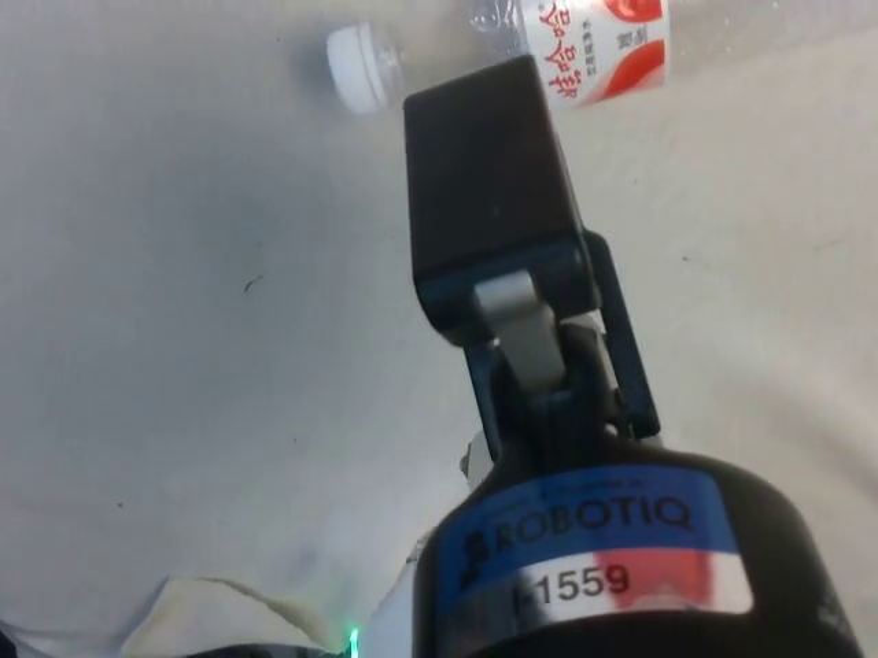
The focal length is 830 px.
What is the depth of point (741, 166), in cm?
40.6
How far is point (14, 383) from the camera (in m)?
0.47
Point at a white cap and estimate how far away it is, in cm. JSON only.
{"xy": [364, 66], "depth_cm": 31.2}
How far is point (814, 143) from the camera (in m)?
0.40
